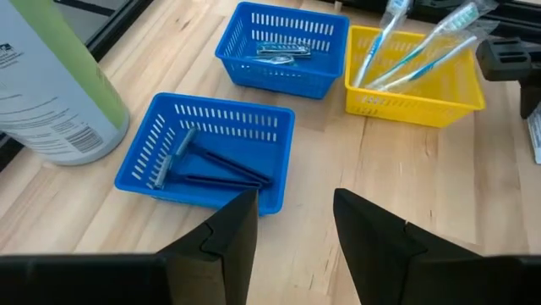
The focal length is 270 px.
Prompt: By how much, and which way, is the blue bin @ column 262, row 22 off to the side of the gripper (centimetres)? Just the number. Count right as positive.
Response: -2.6

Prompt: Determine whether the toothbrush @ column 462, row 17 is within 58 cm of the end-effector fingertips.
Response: Yes

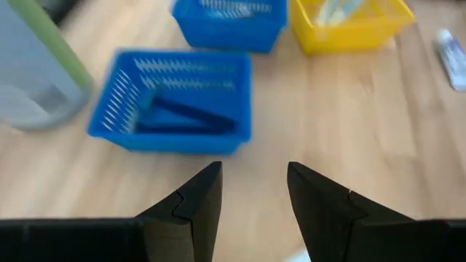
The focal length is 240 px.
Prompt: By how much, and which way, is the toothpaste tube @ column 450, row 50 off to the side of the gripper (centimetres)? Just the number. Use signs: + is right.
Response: +30.9

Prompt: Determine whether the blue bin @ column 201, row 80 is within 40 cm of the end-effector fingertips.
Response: Yes

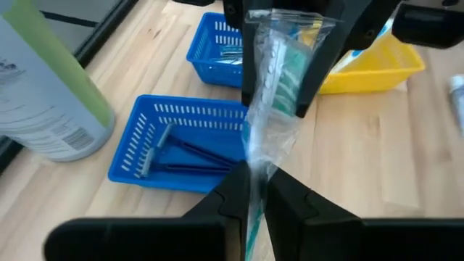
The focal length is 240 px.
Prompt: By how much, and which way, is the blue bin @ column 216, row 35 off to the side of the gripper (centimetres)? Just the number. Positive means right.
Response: -4.1

